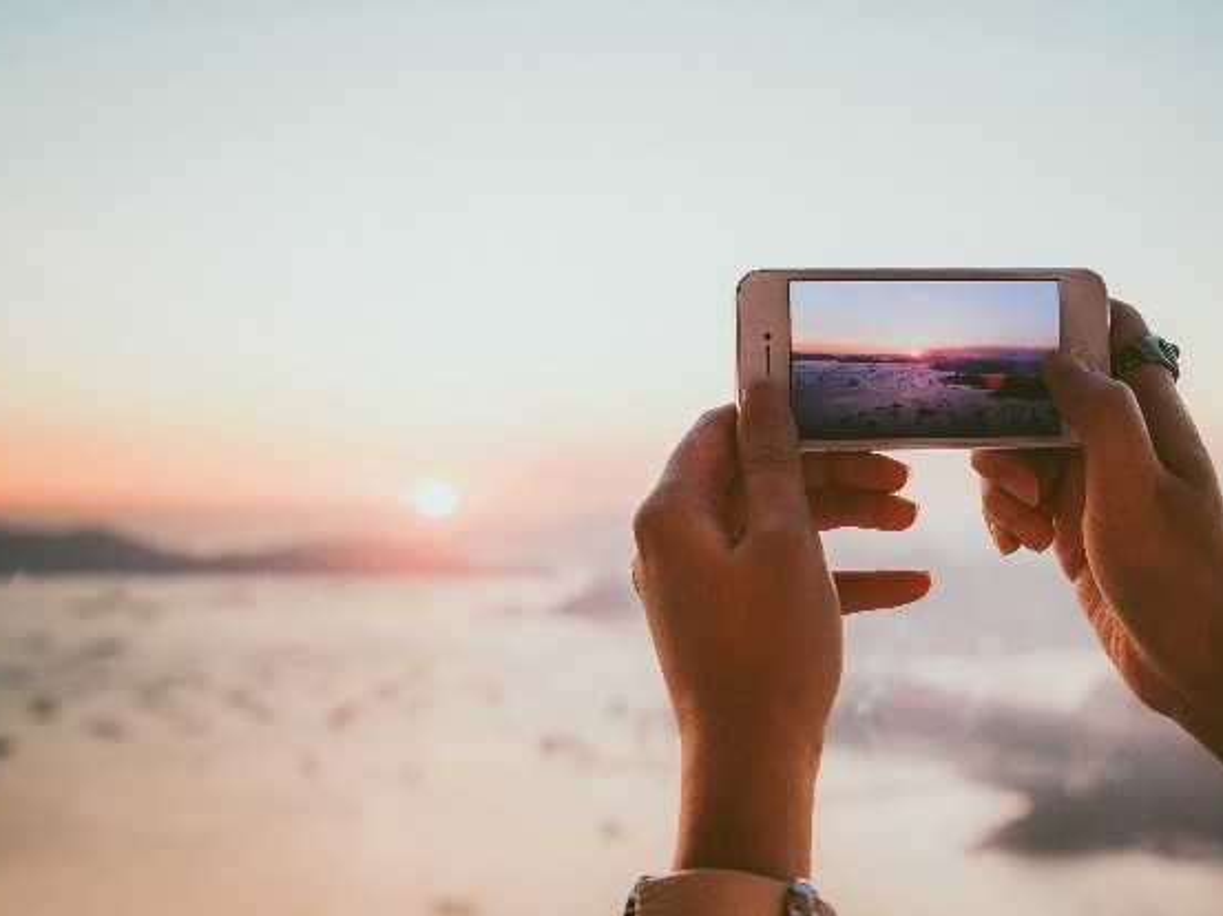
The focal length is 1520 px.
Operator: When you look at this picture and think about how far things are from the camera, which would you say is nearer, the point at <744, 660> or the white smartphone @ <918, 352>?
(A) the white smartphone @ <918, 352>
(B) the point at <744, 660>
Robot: (B)
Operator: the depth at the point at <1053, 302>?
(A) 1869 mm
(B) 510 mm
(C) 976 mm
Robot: (B)
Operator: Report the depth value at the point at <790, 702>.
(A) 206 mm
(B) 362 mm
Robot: (B)
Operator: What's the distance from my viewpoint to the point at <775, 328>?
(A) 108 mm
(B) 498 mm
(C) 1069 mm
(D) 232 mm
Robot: (B)
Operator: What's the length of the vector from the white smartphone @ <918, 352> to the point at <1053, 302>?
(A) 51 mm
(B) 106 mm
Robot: (A)
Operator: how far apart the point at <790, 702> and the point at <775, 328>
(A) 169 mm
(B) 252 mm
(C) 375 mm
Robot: (A)
